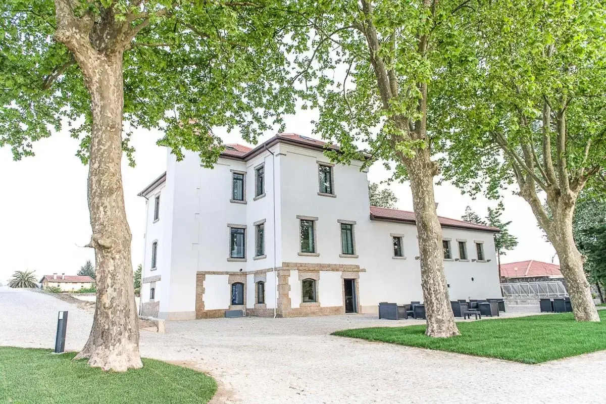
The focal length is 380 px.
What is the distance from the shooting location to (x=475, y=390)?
215 inches

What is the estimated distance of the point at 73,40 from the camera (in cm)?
686

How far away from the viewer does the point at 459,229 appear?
27.6 m

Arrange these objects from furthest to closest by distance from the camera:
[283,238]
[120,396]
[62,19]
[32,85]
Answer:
1. [283,238]
2. [32,85]
3. [62,19]
4. [120,396]

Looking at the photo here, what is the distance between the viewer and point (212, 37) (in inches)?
385

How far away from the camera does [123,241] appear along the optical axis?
6922 millimetres

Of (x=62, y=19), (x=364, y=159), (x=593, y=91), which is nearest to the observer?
(x=62, y=19)

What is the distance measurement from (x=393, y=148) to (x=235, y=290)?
45.9 feet

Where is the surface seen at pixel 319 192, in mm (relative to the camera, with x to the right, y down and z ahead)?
(967, -580, 22609)

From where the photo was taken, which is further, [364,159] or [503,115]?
[364,159]

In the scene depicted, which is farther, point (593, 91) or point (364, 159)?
point (364, 159)

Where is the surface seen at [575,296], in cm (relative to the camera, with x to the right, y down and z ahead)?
(964, 335, 1357)

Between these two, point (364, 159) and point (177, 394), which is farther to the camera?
point (364, 159)

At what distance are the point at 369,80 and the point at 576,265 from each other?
1011 cm

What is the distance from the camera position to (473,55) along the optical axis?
9.89 metres

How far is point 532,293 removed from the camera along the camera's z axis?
105 feet

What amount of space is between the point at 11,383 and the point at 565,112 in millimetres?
16834

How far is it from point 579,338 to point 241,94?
1190 centimetres

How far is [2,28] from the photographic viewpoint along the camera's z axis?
932 centimetres

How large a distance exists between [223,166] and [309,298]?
30.6 feet

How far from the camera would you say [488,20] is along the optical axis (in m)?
12.1

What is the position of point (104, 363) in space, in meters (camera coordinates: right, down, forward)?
(-3.23, 2.64, 6.25)

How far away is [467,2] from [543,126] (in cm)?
540
